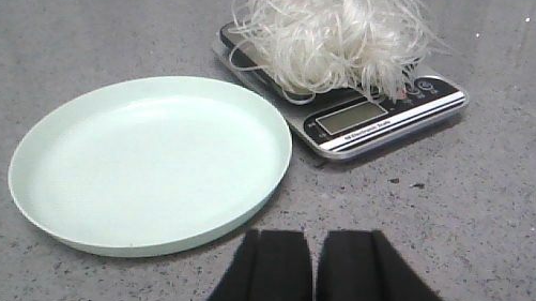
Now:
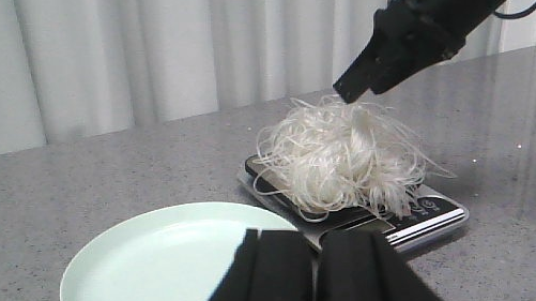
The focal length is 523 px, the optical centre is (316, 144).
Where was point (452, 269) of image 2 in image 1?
[446, 158]
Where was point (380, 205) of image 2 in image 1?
[373, 86]
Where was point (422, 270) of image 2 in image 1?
[413, 159]
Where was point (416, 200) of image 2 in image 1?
[413, 82]
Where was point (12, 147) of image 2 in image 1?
out of view
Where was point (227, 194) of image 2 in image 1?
[201, 66]
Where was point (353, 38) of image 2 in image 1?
out of view
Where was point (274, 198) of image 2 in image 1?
[253, 75]
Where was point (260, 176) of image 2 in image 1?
[237, 48]
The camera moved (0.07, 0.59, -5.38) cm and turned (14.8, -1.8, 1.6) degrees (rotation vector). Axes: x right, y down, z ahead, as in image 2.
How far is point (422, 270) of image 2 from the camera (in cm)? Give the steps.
In image 1: (413, 159)
Lens distortion: small
Corrected for the turn = (413, 159) rotated by (-14.8, 1.8, -1.6) degrees = (437, 296)
Shift in y = 296 - 270 = 26 px
Pixels from centre = 296 - 144 = 152 px
Depth = (focal length * move down - pixels from centre * move ahead) / shift = (523 * 0.59 - 152 * (-5.38)) / 26 = (308.57 - (-817.76)) / 26 = 1126.33 / 26 = 43.3 cm
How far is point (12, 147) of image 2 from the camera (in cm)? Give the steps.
In image 1: out of view, so can't triangulate
Estimated depth: about 66.5 cm
